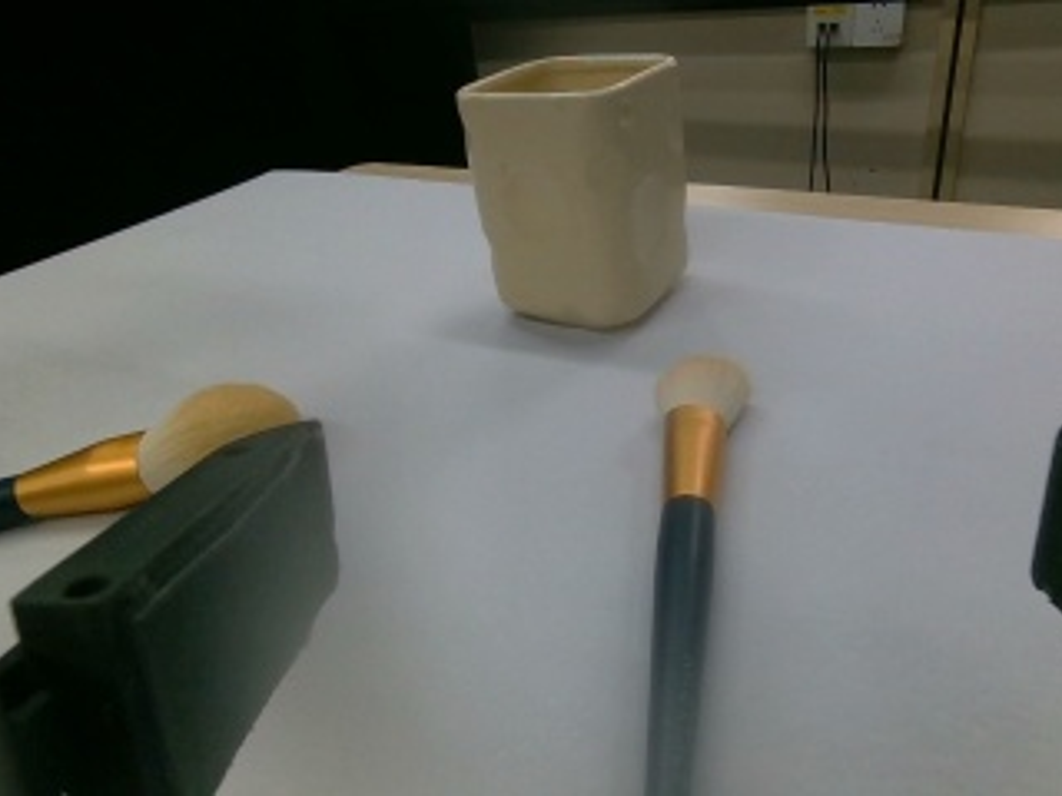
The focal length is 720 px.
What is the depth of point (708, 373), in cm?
26.8
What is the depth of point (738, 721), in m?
0.175
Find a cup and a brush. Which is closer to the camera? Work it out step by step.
Cup: pixel (575, 144), depth ≈ 29.0 cm
Brush: pixel (107, 475), depth ≈ 26.0 cm
Depths: 26.0 < 29.0
Closer: brush
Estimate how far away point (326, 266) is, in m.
0.453
